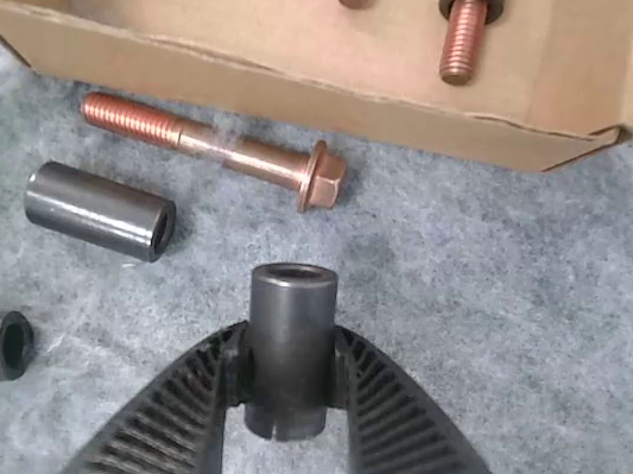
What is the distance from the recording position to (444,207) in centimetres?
15.7

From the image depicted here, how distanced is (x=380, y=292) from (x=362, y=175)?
0.035m

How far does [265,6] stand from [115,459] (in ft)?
0.442

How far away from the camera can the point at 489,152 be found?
147mm

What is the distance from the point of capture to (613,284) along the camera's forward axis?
15.6 cm

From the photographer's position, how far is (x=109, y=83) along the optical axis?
5.91 inches

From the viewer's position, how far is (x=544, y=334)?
0.153 meters

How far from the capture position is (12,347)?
0.138 metres

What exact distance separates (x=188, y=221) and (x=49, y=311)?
45 millimetres

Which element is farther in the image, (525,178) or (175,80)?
(525,178)

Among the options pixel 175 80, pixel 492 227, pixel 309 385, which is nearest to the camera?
pixel 309 385

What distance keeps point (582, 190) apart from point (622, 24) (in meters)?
0.047

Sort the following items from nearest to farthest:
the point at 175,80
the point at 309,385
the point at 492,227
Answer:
the point at 309,385 < the point at 175,80 < the point at 492,227

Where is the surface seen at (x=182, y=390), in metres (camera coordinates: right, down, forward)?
(-0.025, 0.029, 0.101)

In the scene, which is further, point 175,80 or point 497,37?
point 497,37

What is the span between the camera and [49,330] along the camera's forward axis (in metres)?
0.147

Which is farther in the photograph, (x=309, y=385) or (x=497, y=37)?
(x=497, y=37)

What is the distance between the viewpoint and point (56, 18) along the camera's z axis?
0.377 feet

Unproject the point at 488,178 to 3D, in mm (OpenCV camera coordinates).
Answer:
(51, -17, 159)

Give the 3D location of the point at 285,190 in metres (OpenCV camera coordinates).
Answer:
(-0.009, -0.013, 0.156)

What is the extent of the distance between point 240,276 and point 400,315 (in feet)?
0.155

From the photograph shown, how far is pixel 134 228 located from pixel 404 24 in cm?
10.2

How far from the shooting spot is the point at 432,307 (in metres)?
0.153
